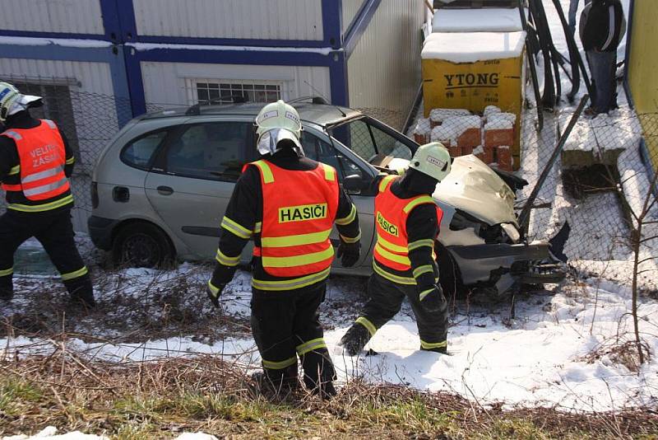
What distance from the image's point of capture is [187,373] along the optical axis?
404 centimetres

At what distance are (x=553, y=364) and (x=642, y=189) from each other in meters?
4.65

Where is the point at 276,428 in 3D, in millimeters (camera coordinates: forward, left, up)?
(3412, 258, -1029)

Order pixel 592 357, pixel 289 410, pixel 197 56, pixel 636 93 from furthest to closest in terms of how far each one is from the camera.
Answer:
pixel 636 93
pixel 197 56
pixel 592 357
pixel 289 410

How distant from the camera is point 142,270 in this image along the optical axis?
6.75 meters

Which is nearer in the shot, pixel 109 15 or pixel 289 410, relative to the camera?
pixel 289 410

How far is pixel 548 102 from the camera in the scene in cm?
1141

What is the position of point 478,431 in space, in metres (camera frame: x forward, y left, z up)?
(3.43, -0.74, -1.05)

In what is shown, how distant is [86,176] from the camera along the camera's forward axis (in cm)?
870

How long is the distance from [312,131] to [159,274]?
6.41ft

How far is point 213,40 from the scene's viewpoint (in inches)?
324

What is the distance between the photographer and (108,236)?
686 cm

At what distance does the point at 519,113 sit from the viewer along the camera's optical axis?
940 cm

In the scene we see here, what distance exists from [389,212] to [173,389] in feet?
5.97

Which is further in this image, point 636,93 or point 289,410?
point 636,93

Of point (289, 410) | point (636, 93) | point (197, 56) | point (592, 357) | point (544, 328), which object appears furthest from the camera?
point (636, 93)

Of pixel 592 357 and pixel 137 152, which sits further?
pixel 137 152

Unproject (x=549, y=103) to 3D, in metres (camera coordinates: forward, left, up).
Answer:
(11.41, -3.63, 1.92)

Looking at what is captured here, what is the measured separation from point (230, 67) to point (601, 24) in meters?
5.68

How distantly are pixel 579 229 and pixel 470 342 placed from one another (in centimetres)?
339

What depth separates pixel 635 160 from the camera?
883 centimetres

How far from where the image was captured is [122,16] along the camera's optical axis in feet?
27.2

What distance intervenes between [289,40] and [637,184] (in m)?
4.58
